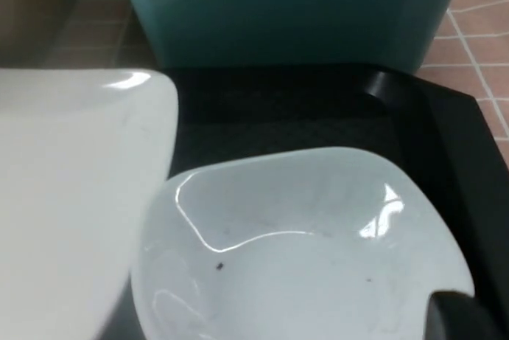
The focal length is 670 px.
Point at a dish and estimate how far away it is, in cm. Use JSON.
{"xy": [298, 257], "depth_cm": 30.8}
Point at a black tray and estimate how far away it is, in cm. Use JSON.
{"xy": [259, 110], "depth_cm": 40.4}
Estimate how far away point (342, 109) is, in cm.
40.2
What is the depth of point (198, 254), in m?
0.303
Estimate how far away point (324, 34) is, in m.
0.399
